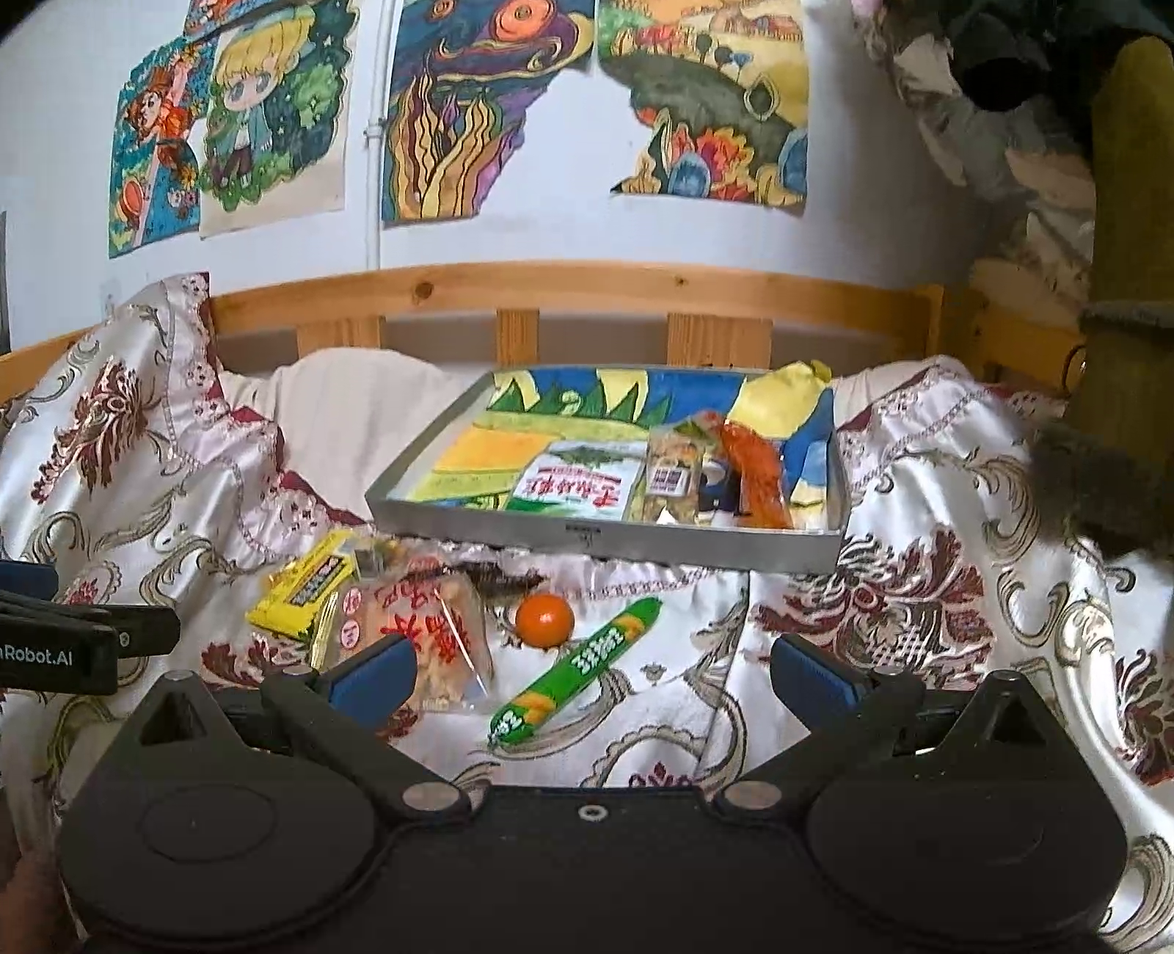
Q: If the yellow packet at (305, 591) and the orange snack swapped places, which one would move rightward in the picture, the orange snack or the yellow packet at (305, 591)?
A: the yellow packet
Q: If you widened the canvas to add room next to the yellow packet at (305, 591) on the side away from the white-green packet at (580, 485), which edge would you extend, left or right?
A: left
